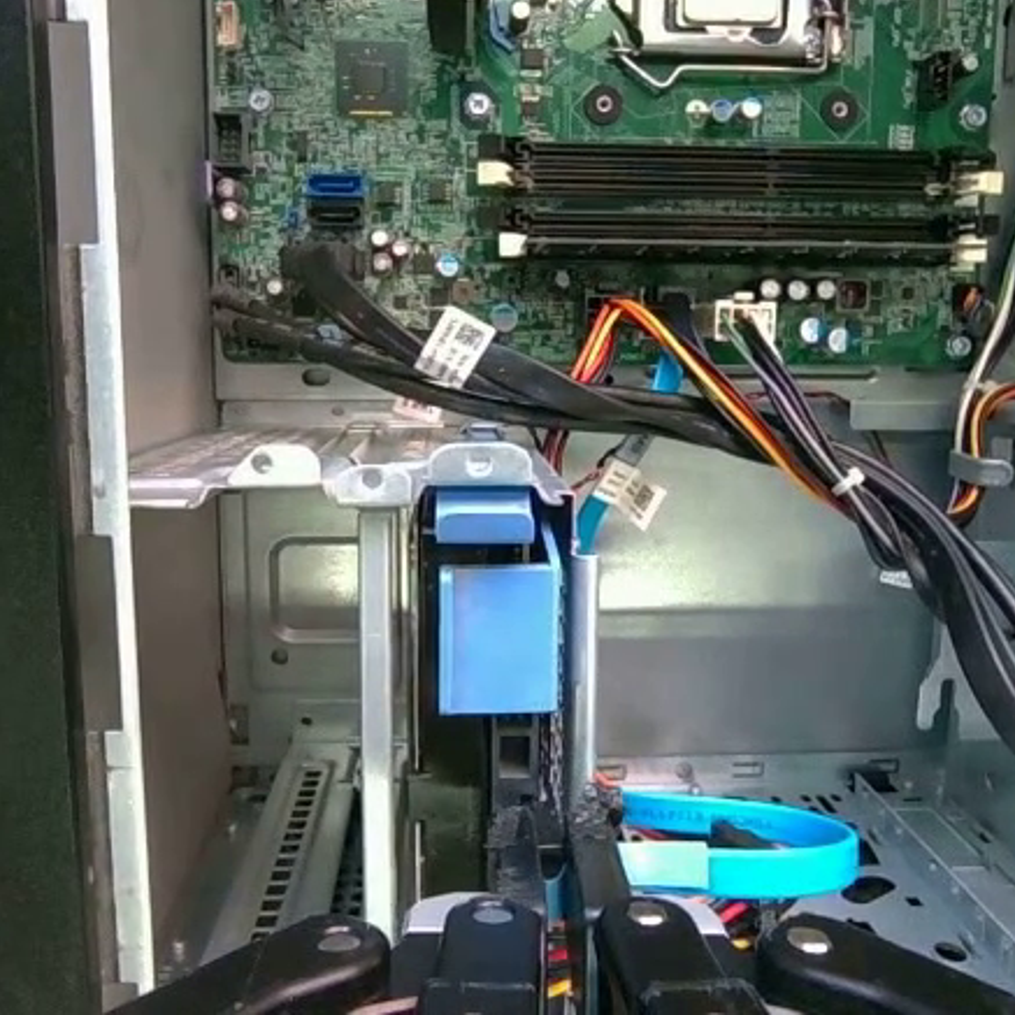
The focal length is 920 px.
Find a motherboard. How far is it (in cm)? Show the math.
Position in the image: (551, 108)
Edge pixels: (212, 134), (988, 134)
Size in pixels = 988 - 212 = 776 px
True size ≈ 24.2 cm
Depth = focal length * true size / size in pixels = 920 * 24.2 / 776 = 28.7 cm
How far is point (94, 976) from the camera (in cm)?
14.7
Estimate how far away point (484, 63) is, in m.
0.279
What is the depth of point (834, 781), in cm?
32.6
